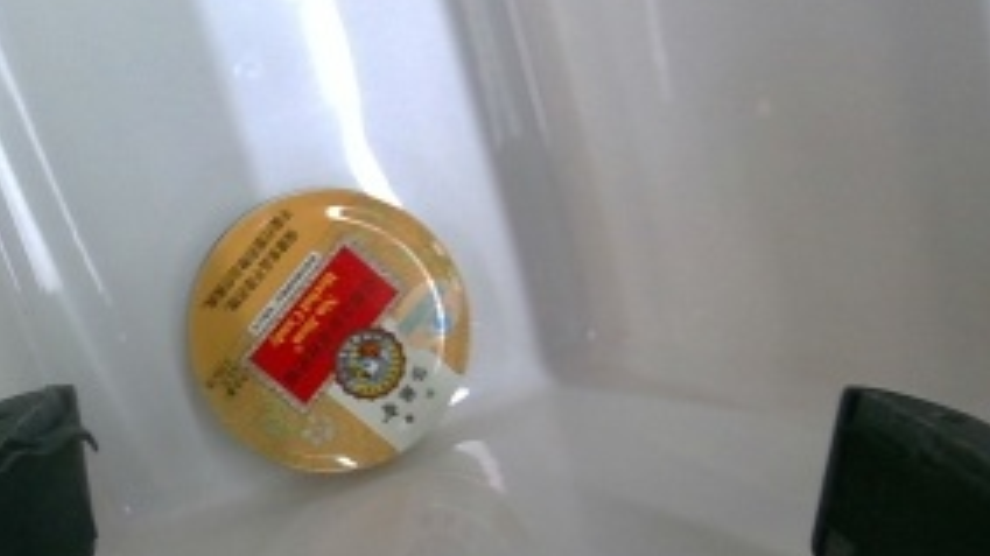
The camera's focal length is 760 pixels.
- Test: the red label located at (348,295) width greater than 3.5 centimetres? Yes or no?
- No.
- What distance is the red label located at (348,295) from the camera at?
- The camera is 199 millimetres from the red label located at (348,295).
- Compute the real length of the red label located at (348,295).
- I make the red label located at (348,295) about 38 millimetres.
